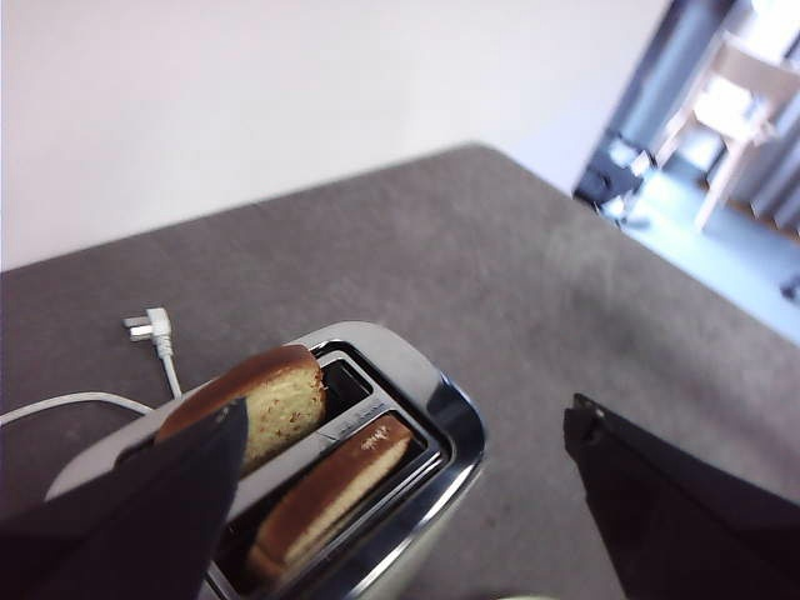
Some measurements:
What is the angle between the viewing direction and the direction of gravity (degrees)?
50
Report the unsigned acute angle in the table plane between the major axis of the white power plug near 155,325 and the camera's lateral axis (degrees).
53
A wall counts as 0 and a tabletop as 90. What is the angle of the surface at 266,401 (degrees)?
10
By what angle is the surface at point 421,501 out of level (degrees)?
0
